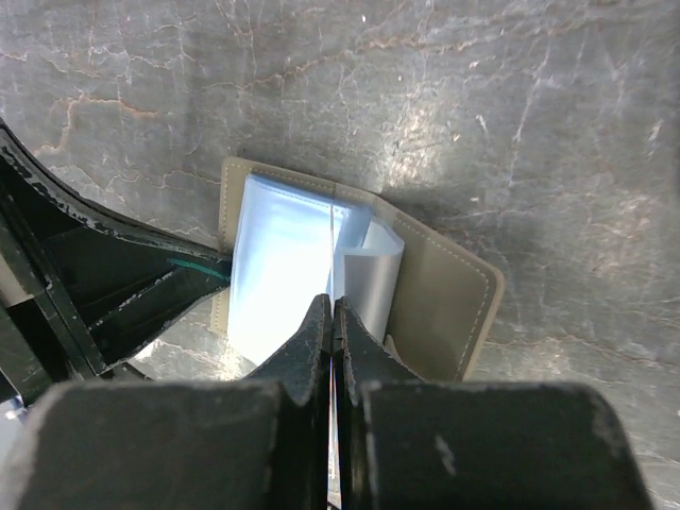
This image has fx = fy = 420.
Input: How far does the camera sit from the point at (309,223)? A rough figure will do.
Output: ~0.18m.
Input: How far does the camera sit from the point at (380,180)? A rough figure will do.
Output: ~0.19m.
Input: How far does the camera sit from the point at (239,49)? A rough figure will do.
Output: ~0.20m.
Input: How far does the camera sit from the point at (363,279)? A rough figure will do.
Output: ~0.17m.
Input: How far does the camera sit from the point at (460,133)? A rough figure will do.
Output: ~0.17m.
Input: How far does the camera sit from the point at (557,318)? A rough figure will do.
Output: ~0.17m.
